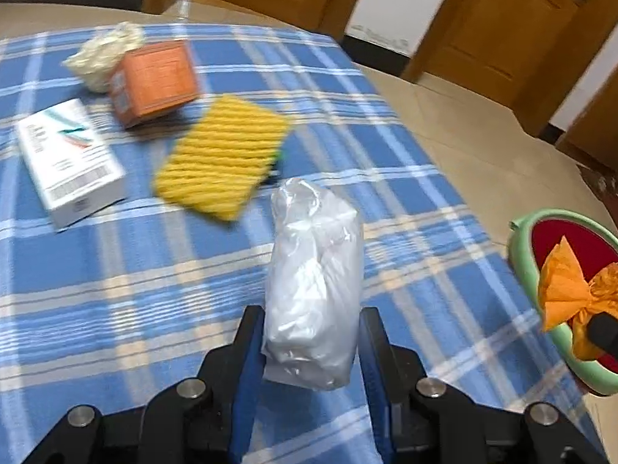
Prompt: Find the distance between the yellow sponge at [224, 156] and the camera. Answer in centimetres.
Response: 22.1 centimetres.

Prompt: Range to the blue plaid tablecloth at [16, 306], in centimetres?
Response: It's about 14.1 centimetres away.

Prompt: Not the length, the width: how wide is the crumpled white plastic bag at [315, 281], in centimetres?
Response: It's about 3.2 centimetres across.

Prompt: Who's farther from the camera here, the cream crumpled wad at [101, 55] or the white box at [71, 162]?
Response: The more distant is the cream crumpled wad.

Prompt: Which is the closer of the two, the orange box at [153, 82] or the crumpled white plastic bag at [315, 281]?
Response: Going with the crumpled white plastic bag.

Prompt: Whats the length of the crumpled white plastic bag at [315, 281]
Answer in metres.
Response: I'd say 0.073 metres.

